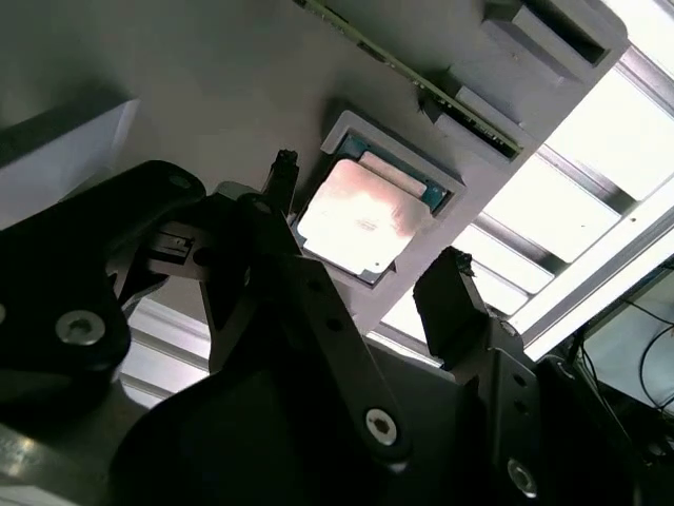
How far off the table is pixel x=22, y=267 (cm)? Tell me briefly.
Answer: It's 11.1 centimeters up.
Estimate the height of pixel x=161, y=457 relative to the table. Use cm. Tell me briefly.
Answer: Its height is 13.4 centimeters.
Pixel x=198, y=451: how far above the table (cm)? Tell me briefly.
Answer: Its height is 13.2 centimeters.
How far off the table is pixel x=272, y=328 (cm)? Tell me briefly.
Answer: Its height is 10.1 centimeters.
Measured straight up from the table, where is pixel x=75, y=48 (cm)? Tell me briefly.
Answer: It's 0.0 centimeters up.
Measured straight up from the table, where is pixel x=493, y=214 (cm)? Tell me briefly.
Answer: It's 0.0 centimeters up.
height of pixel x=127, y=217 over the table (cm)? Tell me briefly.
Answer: It's 8.9 centimeters up.
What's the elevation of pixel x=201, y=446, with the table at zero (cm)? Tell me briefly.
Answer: It's 13.2 centimeters up.
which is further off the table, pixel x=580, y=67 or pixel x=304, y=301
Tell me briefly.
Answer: It's pixel x=304, y=301.
